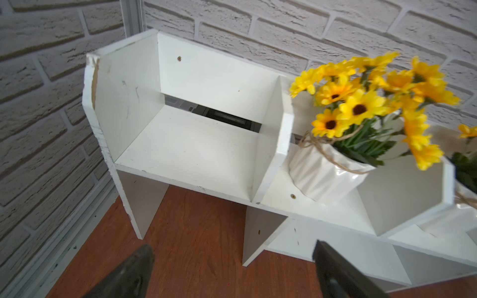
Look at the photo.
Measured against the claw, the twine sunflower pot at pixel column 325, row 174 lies right.
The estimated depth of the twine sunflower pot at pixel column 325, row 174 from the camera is 0.218 m.
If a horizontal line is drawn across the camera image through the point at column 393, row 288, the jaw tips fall above it.
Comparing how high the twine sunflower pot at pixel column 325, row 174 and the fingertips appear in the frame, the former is higher.
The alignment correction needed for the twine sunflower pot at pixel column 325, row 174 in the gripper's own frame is 0.117 m right and 0.037 m down.
